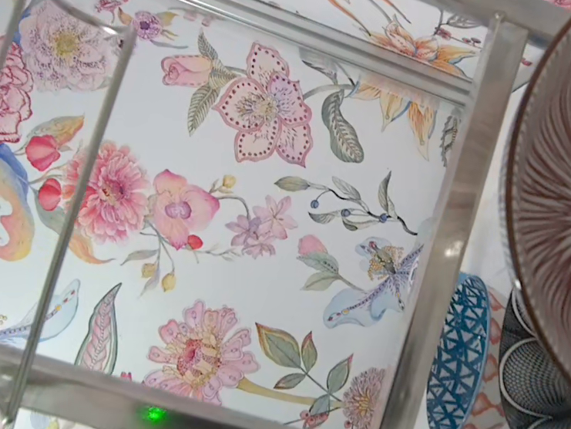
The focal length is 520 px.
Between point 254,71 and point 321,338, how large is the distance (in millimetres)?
382

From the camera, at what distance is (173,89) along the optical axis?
0.781 m

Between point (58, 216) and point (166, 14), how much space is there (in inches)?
12.08

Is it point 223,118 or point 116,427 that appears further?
point 223,118

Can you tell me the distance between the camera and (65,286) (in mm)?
780

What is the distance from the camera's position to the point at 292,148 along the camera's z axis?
0.776m

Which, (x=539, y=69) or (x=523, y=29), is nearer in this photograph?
(x=539, y=69)

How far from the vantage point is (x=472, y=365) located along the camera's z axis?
34.1cm

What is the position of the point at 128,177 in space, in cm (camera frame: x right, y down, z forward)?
(-21.3, -5.1, 78.1)

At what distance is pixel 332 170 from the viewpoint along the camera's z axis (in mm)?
774

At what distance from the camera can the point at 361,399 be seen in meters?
0.766

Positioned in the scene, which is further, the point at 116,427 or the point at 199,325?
the point at 199,325

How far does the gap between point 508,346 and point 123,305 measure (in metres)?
0.594

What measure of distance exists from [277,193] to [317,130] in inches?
4.14

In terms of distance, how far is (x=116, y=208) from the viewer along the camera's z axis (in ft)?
2.559

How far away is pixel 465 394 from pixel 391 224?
44.2cm

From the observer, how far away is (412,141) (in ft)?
2.530

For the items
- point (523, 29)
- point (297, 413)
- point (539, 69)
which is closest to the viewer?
point (539, 69)

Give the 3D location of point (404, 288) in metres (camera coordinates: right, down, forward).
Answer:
(0.184, 0.103, 0.768)

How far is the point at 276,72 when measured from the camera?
778 millimetres

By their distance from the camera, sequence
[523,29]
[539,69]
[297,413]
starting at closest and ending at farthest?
1. [539,69]
2. [523,29]
3. [297,413]

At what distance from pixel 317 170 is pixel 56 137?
364 millimetres

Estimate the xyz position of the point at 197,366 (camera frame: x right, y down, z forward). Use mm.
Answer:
(-115, 198, 774)
